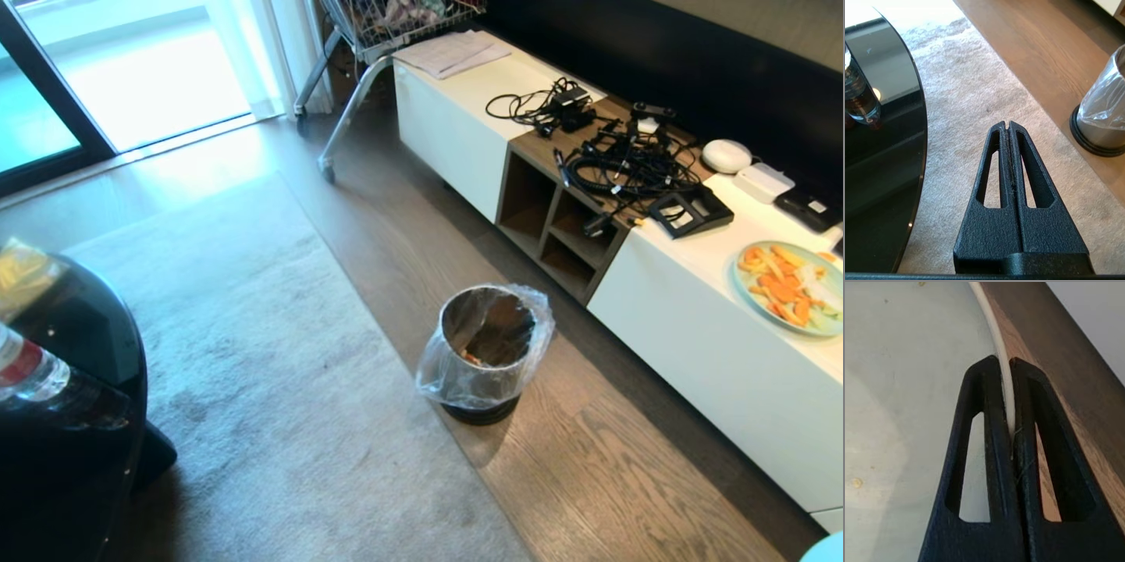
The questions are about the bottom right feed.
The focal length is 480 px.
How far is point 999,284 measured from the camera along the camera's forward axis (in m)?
0.925

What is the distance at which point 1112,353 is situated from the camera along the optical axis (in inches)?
28.48

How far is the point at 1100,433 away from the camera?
0.821m

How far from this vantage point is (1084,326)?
75.5 cm

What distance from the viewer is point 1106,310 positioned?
68.3 centimetres

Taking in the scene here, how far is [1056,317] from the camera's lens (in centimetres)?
90.5
